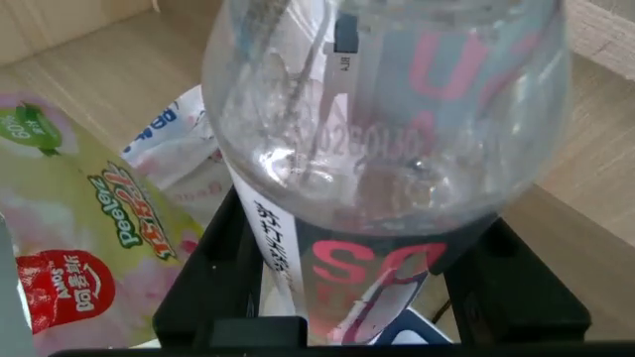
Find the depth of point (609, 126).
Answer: I'd say 31.6 centimeters.
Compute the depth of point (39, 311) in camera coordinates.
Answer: I'd say 12.4 centimeters.
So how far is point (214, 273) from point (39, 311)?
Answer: roughly 10.2 centimeters
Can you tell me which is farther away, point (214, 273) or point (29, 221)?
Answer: I'd go with point (29, 221).
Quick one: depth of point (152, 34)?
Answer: It's roughly 48.8 centimeters from the lens.
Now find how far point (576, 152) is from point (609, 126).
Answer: Best guess: 4.1 centimeters.
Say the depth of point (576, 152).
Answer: Approximately 35.0 centimeters.
